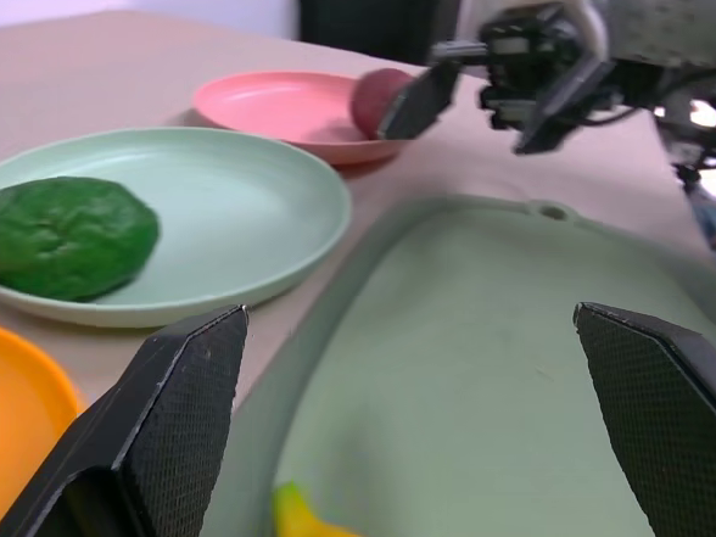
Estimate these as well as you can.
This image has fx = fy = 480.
<question>depth from camera for the point at (128, 164)
Give it in inches. A rough figure will do.</question>
<answer>Approximately 13 inches</answer>
<question>Who's closer to the camera, the point at (331, 536) or the point at (29, 324)?</question>
<answer>The point at (331, 536)</answer>
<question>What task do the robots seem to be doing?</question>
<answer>Sorting food items onto plates</answer>
<question>camera distance: the point at (143, 363) less than the point at (38, 272)?</question>
<answer>Yes</answer>
<question>How far is the dark-red fruit seen at (376, 100) from where the picture was taken in inches? A rough figure will do.</question>
<answer>Approximately 15 inches</answer>
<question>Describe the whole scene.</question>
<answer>A pale table holds a pink plate, a light green plate with a dark green, bumpy item on it, and part of an orange dish, next to a large grey-green tray with a yellow object in it. Two dark gripper fingers reach in from the lower edges of the view. At the back, another robot gripper is next to a dark red round object at the edge of the pink plate.</answer>
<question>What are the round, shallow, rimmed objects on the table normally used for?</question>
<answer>Holding or serving food</answer>
